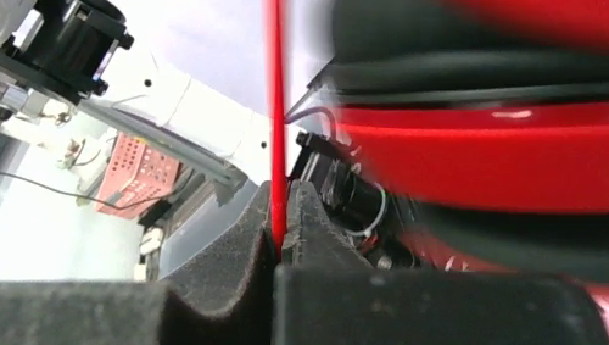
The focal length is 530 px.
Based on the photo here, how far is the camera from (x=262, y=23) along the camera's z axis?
0.79 meters

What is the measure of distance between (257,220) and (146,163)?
38.71 inches

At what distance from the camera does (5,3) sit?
1.230 ft

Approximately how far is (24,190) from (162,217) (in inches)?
74.15

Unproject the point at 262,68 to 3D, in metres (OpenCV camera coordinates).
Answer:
(-0.067, -0.167, 0.840)

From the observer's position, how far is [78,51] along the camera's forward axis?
0.44 meters

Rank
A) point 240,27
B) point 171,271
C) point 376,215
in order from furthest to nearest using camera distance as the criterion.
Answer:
point 171,271 → point 240,27 → point 376,215

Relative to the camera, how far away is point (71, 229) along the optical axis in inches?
105.82

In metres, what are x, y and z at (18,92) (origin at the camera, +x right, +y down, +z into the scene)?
(-0.502, -0.142, 0.923)

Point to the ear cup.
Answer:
[576, 162]

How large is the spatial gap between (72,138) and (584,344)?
156.8 centimetres

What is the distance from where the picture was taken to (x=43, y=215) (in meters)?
2.64

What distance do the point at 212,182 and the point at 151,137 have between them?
195mm

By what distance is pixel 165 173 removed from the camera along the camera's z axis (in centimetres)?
106.5

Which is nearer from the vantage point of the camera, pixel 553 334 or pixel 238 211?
pixel 553 334

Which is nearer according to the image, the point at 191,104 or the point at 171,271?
the point at 191,104

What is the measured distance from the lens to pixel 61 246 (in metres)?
2.60

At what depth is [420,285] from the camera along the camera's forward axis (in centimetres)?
3.4
